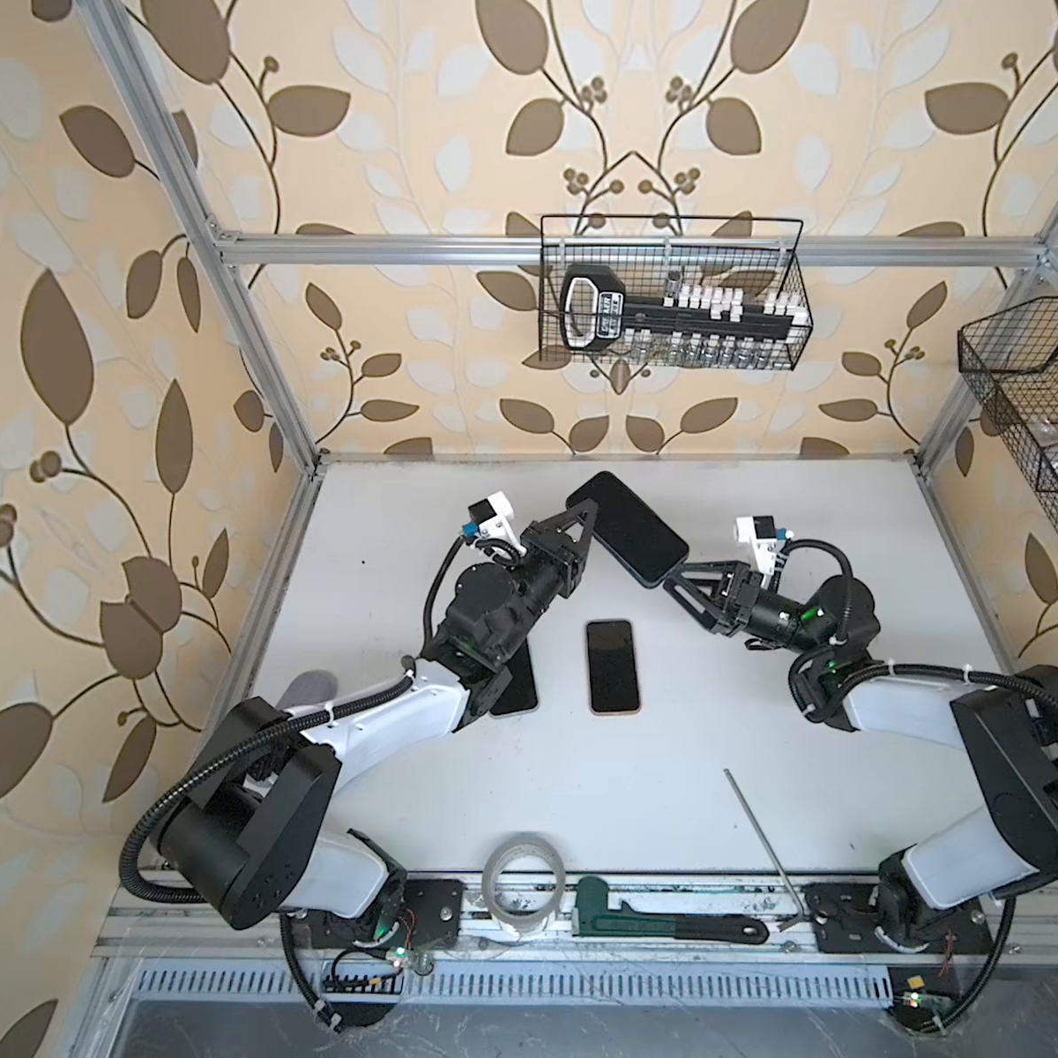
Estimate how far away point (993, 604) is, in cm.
108.0
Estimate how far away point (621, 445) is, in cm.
125.9
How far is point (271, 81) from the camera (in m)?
0.792
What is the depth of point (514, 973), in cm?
71.9
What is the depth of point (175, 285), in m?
0.890
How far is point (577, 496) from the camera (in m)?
0.770
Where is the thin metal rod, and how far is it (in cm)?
(757, 830), 81.2 cm
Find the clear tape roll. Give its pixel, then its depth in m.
(525, 842), 0.774 m
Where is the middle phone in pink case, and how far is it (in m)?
(614, 668), 0.947 m
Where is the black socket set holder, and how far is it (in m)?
(707, 320), 0.835 m
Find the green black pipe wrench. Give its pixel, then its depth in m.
(593, 915), 0.740 m
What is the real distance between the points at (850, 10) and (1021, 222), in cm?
39.5
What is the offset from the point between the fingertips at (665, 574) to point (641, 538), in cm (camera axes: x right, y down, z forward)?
-3.1, -4.4, -2.1
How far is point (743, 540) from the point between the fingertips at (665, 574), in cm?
10.3
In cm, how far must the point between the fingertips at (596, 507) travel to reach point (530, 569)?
12.0
